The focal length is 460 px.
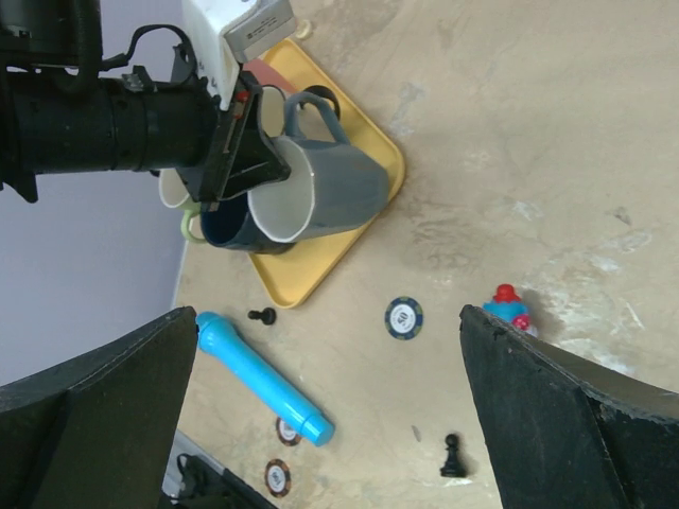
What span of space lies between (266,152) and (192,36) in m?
0.10

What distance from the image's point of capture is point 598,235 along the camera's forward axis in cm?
33.2

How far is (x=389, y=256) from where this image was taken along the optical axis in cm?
44.7

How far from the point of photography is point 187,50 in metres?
0.30

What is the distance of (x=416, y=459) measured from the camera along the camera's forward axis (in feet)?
1.29

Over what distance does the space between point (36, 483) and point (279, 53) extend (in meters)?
0.62

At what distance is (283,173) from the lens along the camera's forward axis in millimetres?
365

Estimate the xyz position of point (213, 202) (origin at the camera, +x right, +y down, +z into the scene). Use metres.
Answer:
(-0.092, -0.038, 0.335)

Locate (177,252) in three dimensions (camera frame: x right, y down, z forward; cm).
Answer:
(-26.3, -0.2, 74.1)

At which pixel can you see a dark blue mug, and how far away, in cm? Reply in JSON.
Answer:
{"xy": [226, 227], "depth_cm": 50.5}

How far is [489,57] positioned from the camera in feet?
1.35

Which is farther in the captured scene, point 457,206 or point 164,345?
point 457,206

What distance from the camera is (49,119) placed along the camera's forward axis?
9.56 inches

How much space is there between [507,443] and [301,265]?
415mm

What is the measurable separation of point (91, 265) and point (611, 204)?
2.078 ft

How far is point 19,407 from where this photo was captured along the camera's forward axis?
0.07m

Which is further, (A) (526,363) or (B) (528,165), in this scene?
(B) (528,165)

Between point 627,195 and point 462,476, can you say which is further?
point 462,476
